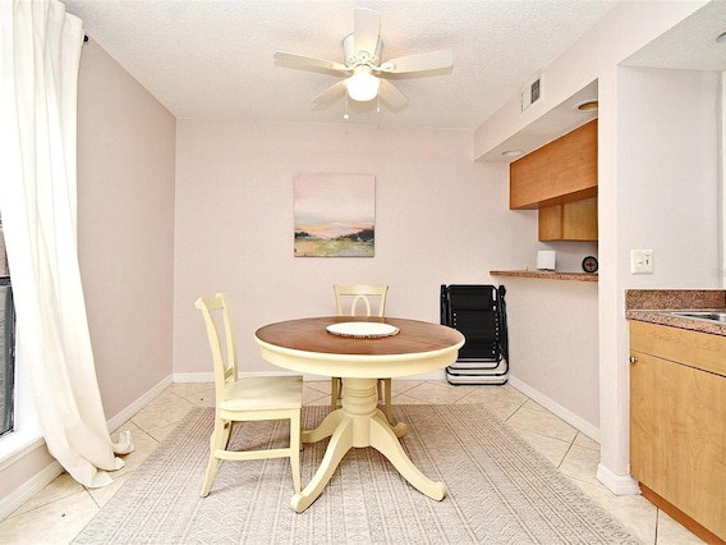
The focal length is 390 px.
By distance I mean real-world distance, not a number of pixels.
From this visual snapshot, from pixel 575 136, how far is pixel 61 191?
3340mm

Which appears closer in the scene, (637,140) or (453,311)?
(637,140)

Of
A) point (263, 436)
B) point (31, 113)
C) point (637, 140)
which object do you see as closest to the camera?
point (31, 113)

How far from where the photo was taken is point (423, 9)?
211 cm

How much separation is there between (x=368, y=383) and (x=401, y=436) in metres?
0.68

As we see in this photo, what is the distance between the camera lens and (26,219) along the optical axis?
64.4 inches

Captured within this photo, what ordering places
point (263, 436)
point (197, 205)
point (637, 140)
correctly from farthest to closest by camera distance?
point (197, 205), point (263, 436), point (637, 140)

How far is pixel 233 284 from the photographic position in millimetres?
3692

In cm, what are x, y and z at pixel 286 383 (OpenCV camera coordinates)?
(-42, 60, 211)

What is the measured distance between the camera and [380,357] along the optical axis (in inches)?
63.3

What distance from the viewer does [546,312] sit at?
10.7 feet

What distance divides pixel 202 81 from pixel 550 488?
3412mm

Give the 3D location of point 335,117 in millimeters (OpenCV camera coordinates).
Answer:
(-261, -1441, 3621)

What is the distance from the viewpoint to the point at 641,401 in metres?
1.94

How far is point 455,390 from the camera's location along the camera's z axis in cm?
357

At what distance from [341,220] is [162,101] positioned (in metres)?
1.84

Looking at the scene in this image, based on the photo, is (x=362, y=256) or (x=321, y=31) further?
(x=362, y=256)

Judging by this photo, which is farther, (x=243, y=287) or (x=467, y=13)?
(x=243, y=287)

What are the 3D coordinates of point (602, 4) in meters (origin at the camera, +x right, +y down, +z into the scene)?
(1.23, -1.38, 2.07)

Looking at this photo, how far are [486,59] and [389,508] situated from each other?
270 centimetres

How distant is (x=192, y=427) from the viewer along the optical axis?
8.58 feet

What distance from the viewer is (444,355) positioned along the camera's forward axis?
1.78 m

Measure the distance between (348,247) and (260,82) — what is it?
1.61m
